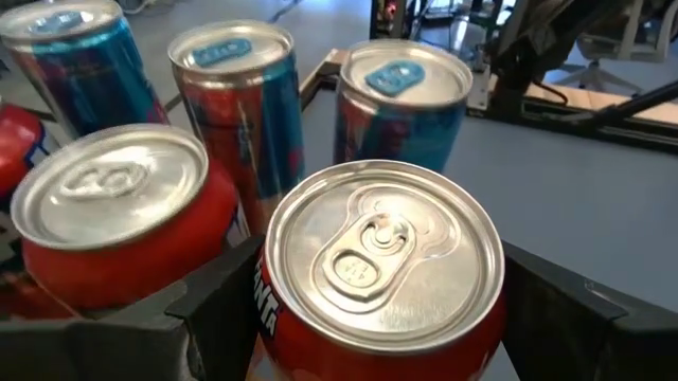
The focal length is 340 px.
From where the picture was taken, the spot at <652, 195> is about 52.0 centimeters away.
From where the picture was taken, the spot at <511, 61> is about 59.2 centimeters away.
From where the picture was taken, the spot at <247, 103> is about 13.7 centimeters away.
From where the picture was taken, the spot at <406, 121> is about 12.0 centimeters away.
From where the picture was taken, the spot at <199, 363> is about 6.4 centimeters away.
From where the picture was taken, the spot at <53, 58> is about 15.1 centimeters away.
